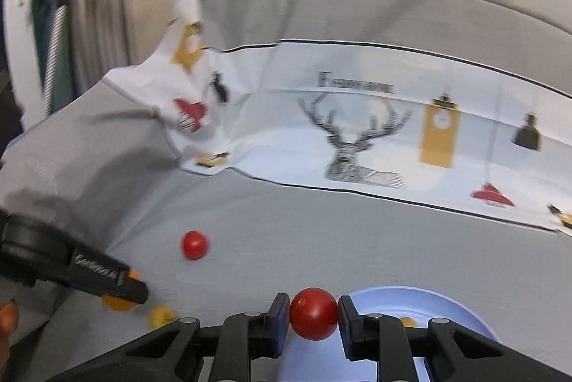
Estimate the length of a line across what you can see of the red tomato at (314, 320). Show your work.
True size: about 2.5 cm
Edge pixels: (314, 287), (314, 340)
Size in pixels = 340 - 287 = 53 px
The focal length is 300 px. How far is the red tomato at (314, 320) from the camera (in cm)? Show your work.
Distance from the camera = focal length * true size / size in pixels = 300 * 2.5 / 53 = 14.2 cm
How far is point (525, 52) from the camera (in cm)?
34.2
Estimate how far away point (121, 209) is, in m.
0.352
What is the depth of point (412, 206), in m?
0.404
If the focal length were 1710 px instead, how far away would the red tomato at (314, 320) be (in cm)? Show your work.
Distance from the camera = focal length * true size / size in pixels = 1710 * 2.5 / 53 = 80.7 cm
